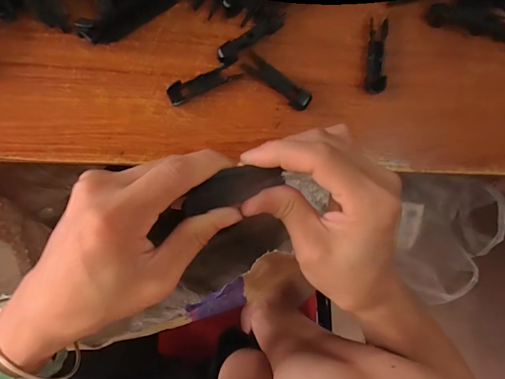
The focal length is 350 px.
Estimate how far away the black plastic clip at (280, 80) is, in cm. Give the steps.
Opposite edges: (247, 53), (311, 101)
Real span ~ 5.9 cm
Apparent span = sqrt((311 - 247)**2 + (101 - 53)**2) = 80 px
Distance from the camera = focal length * real span / apparent span = 350 * 5.9 / 80 = 25.8 cm
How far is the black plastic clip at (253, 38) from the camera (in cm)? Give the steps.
Opposite edges: (218, 58), (283, 17)
Real span ~ 5.5 cm
Apparent span = sqrt((283 - 218)**2 + (58 - 17)**2) = 77 px
Distance from the camera = focal length * real span / apparent span = 350 * 5.5 / 77 = 25.0 cm
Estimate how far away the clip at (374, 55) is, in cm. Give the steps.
Opposite edges: (385, 18), (377, 94)
Real span ~ 5.8 cm
Apparent span = sqrt((385 - 377)**2 + (94 - 18)**2) = 76 px
Distance from the camera = focal length * real span / apparent span = 350 * 5.8 / 76 = 26.7 cm
